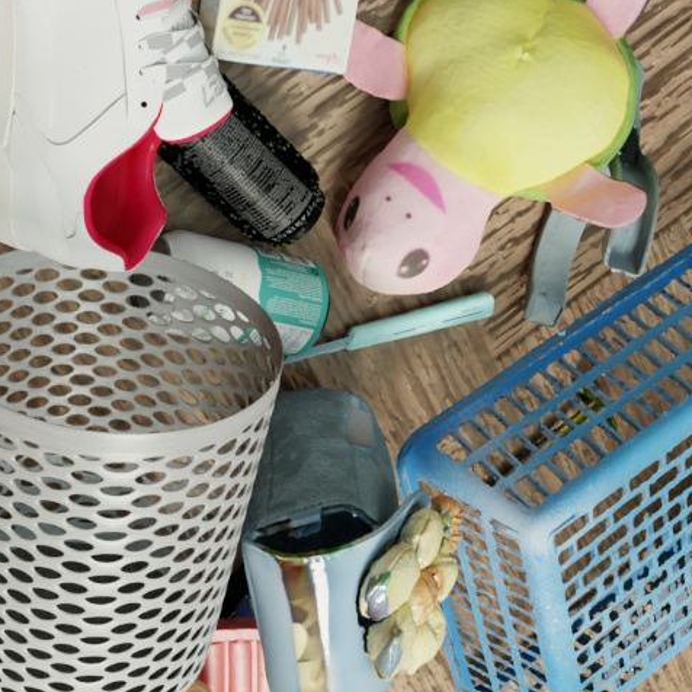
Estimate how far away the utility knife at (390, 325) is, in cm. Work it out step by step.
Edge pixels: (287, 357), (495, 306)
Real size parallel to the image plane: about 12.7 cm
Size in pixels = sqrt((495 - 287)^2 + (357 - 306)^2) = 214 px
Focal length: about 1330 px
Distance from the camera = focal length * real size / size in pixels = 1330 * 12.7 / 214 = 78.9 cm
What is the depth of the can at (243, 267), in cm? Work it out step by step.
Edge pixels: (165, 232), (310, 347)
Real size parallel to the image plane: about 9.9 cm
Size in pixels = sqrt((310 - 165)^2 + (347 - 232)^2) = 185 px
Distance from the camera = focal length * real size / size in pixels = 1330 * 9.9 / 185 = 71.2 cm
